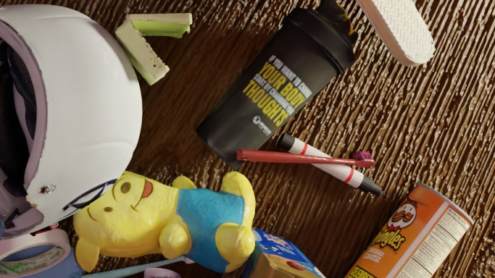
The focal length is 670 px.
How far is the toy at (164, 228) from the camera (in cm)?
74.4
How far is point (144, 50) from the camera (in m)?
0.701
